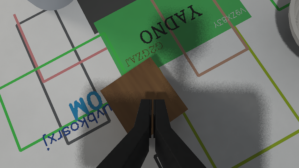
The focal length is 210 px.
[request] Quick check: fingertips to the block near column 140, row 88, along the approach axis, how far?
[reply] Roughly 2.0 centimetres
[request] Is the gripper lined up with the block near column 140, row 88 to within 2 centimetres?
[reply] Yep
